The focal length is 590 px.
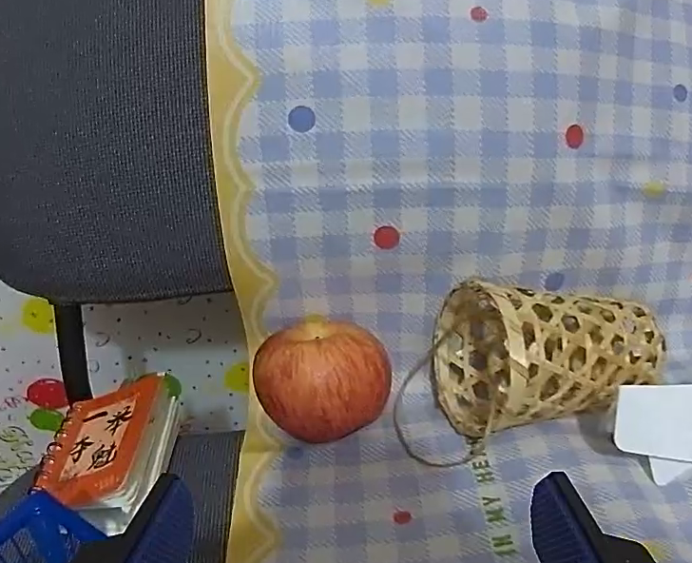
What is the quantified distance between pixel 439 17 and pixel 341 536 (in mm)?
281

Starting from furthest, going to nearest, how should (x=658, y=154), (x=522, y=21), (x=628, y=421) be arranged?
(x=658, y=154) → (x=522, y=21) → (x=628, y=421)

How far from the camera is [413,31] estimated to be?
30.1cm

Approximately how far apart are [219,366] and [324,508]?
268 millimetres

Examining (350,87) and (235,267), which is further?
(235,267)

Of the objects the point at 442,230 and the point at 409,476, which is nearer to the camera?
the point at 409,476

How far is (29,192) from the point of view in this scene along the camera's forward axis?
312mm

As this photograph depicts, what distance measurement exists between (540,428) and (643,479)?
0.071 m

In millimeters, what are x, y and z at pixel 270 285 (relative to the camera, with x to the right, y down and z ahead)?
(-46, 2, 356)

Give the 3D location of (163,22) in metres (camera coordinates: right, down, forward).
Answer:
(-0.102, -0.147, 0.296)

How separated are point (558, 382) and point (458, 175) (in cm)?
12.7

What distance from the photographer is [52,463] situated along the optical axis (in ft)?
1.008

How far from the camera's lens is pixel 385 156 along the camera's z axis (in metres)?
0.321

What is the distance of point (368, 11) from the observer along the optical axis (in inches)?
11.78

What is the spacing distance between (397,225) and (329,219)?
39 millimetres

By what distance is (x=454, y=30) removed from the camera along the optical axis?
0.301 meters

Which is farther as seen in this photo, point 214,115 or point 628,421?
point 214,115

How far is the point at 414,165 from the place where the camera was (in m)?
0.323

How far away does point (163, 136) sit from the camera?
1.022 ft

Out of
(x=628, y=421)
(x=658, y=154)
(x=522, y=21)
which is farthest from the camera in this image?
(x=658, y=154)

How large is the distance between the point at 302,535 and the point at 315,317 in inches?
5.50

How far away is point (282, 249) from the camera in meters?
0.343

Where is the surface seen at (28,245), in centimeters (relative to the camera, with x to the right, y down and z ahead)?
(-19.5, -2.5, 32.3)
